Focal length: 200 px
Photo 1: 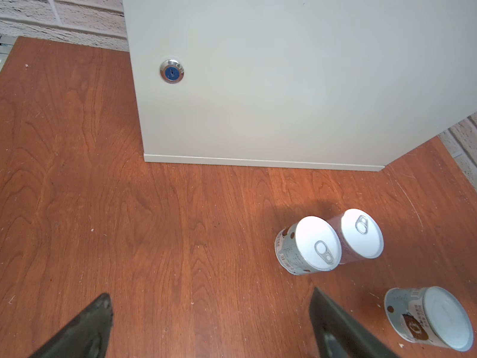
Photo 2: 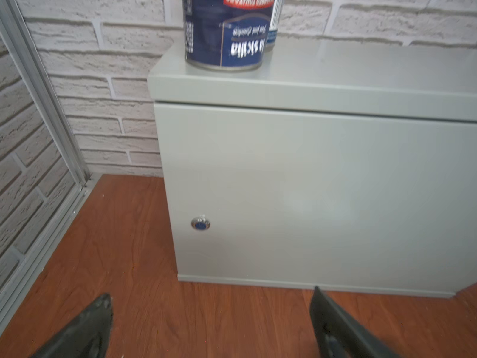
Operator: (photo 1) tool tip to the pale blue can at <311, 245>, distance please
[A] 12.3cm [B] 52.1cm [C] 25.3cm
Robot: C
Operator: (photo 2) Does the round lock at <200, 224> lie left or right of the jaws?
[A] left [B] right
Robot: A
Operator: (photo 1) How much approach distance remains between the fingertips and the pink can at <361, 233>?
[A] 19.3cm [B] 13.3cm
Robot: A
